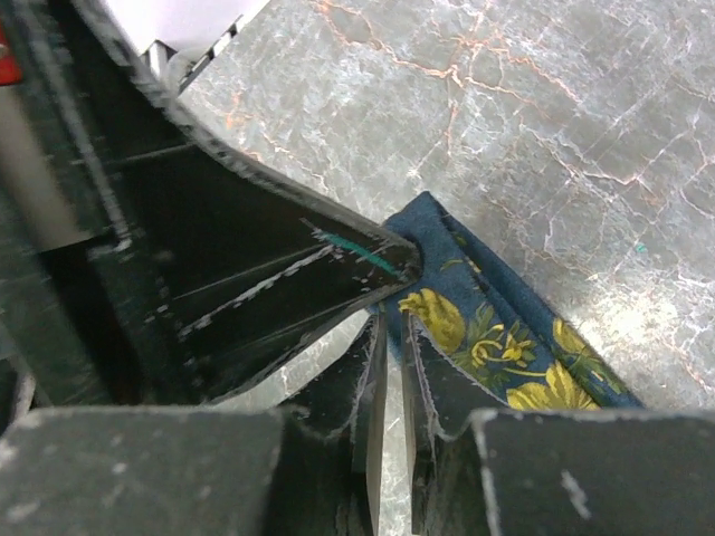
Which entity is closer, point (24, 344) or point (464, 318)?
point (24, 344)

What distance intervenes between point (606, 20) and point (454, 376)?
0.175 meters

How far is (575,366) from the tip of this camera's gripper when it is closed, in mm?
65

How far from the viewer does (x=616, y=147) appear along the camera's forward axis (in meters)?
0.175

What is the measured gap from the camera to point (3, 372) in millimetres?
237

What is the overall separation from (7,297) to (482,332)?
0.121 m

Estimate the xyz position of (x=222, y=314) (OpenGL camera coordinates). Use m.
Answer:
(-0.034, -0.012, -0.125)

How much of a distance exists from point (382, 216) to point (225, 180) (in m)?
0.135

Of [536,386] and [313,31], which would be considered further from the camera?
[313,31]

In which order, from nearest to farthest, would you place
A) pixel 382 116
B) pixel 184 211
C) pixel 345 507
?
pixel 345 507, pixel 184 211, pixel 382 116

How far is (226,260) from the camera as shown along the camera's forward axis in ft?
0.402

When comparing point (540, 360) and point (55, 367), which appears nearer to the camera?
point (55, 367)

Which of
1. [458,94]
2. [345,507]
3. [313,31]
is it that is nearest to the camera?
[345,507]

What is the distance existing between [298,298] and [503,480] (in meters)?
0.107

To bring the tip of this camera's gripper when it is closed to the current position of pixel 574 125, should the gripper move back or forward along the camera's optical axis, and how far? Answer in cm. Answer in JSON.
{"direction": "forward", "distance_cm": 3.8}

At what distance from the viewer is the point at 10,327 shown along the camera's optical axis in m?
0.089

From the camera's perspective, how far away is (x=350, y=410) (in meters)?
0.079

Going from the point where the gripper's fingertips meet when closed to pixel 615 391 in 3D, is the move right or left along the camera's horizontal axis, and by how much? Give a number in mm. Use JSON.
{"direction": "right", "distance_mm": 73}

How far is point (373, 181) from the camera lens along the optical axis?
0.249m

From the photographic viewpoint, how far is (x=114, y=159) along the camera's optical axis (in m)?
0.098

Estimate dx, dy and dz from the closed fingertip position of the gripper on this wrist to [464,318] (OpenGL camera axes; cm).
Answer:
(2.4, 0.1, -0.6)

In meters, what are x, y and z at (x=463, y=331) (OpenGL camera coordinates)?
(0.035, -0.021, -0.156)

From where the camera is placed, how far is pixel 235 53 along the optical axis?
1.197 ft

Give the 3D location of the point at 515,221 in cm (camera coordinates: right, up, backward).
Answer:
(6.5, 1.9, -19.4)

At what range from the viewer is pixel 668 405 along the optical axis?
14.7 centimetres

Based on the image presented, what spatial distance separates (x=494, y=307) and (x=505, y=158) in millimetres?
82
